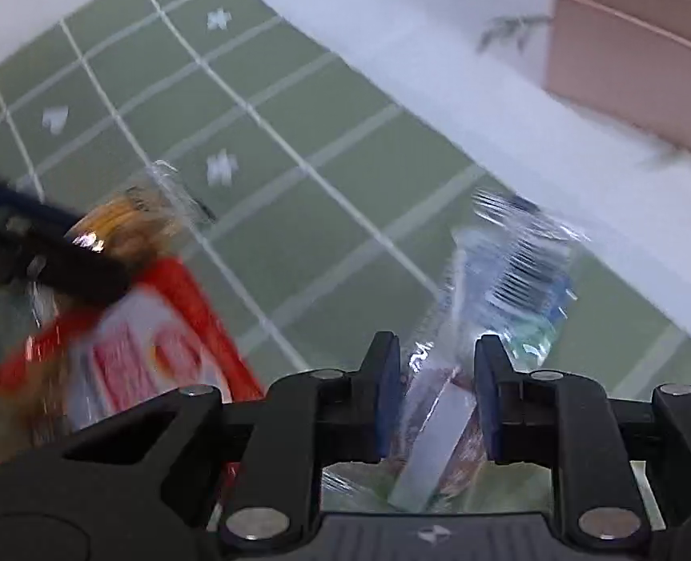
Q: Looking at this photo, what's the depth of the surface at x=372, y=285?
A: Approximately 19.7 cm.
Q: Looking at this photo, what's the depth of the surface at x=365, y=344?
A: Approximately 18.7 cm.
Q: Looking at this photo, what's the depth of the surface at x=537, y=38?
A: Approximately 24.7 cm.
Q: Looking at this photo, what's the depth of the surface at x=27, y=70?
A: Approximately 26.8 cm.
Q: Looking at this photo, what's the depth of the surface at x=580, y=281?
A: Approximately 18.6 cm.
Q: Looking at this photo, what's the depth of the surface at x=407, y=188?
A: Approximately 21.4 cm.
